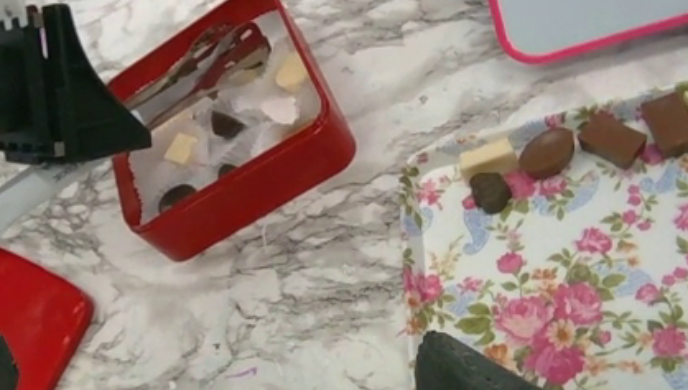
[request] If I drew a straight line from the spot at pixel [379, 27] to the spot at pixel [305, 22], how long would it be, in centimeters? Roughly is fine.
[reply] 8 centimeters
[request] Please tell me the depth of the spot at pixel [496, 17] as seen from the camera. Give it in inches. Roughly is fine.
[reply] 20 inches
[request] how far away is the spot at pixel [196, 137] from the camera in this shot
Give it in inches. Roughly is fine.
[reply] 24 inches
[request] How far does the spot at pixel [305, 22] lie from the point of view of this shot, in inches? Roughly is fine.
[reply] 26 inches
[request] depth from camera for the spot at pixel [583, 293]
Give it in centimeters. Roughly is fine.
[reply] 44 centimeters
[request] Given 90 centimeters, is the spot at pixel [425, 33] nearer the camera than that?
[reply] Yes
